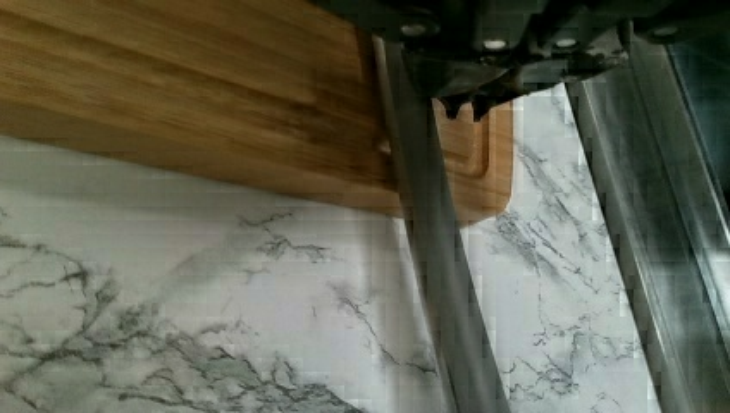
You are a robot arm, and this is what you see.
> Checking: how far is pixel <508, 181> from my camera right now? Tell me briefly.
The camera sees pixel <508, 181> at a depth of 22.4 centimetres.
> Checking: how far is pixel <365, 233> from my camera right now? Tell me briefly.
The camera sees pixel <365, 233> at a depth of 19.7 centimetres.
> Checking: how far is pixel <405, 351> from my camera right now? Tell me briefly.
The camera sees pixel <405, 351> at a depth of 19.0 centimetres.
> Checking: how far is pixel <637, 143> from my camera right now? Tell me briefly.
The camera sees pixel <637, 143> at a depth of 29.3 centimetres.
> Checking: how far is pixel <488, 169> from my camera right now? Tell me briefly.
The camera sees pixel <488, 169> at a depth of 22.0 centimetres.
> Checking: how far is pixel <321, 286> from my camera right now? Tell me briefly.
The camera sees pixel <321, 286> at a depth of 17.8 centimetres.
